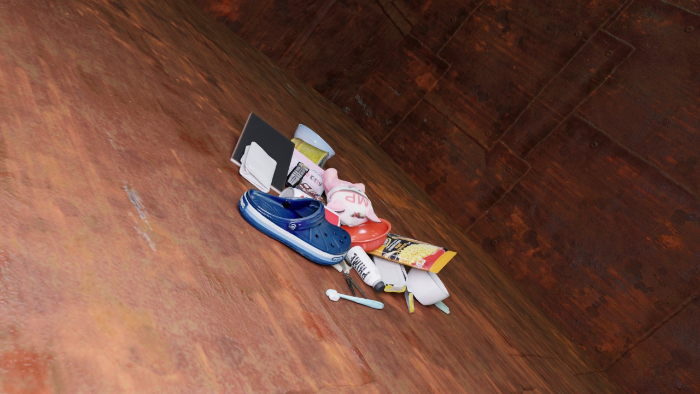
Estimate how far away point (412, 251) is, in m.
1.220
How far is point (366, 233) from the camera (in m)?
1.173
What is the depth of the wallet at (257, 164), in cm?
111.5
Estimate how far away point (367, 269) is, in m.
1.072
